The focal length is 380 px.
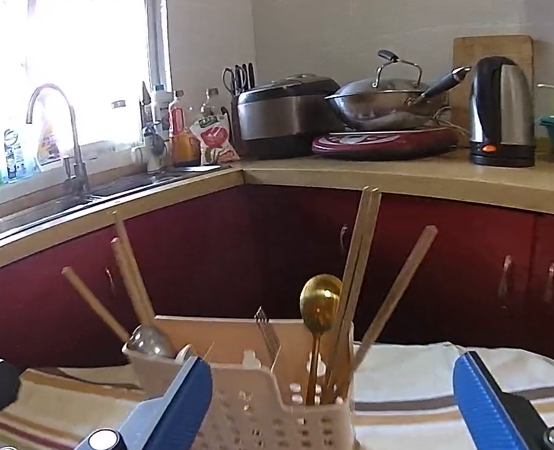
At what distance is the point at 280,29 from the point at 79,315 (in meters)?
1.41

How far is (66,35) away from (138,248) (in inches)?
41.37

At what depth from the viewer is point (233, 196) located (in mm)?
1006

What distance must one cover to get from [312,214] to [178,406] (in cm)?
80.0

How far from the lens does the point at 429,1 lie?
1.04m

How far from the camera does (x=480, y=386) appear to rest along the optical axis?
0.286 ft

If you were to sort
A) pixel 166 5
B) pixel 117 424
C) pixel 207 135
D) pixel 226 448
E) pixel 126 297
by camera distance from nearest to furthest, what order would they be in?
pixel 226 448, pixel 117 424, pixel 126 297, pixel 207 135, pixel 166 5

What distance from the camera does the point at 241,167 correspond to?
1.05 meters

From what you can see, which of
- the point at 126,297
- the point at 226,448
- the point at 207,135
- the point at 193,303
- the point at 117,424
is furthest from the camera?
the point at 207,135

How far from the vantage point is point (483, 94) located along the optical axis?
0.64 m

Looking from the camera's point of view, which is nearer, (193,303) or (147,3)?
(193,303)

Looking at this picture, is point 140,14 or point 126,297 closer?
point 126,297

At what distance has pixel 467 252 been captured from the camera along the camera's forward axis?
0.61 m

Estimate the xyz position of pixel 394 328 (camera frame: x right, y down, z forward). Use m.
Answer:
(0.252, 0.223, 0.777)

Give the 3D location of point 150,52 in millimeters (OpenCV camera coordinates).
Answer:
(-567, -752, 1479)

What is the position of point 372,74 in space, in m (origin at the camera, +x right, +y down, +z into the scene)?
(0.333, -0.562, 1.297)

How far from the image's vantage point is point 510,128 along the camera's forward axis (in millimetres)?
642

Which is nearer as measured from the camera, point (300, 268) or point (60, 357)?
point (60, 357)

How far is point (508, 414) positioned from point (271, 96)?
1.08 meters

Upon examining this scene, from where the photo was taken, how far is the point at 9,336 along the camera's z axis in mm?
620

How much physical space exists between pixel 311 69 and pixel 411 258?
1411 millimetres

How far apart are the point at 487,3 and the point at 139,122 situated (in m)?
1.32

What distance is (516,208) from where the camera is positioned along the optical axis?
523 millimetres
